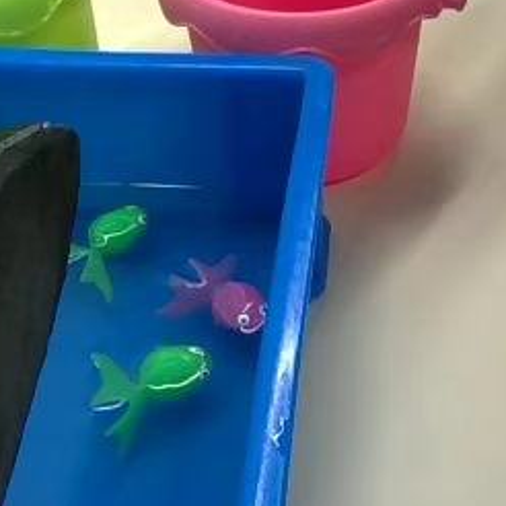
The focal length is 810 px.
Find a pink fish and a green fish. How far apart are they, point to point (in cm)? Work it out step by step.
Pink fish: at (235, 303), depth ≈ 27.9 cm
Green fish: at (120, 227), depth ≈ 30.5 cm
Gap across the image ≈ 5.2 cm
Depth gap = 30.5 − 27.9 = 2.6 cm
Distance = √(gap across the image² + depth gap²) = √(5.2² + 2.6²) = 5.8 cm
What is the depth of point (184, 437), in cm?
24.8
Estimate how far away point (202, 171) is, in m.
0.308
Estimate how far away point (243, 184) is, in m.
0.310
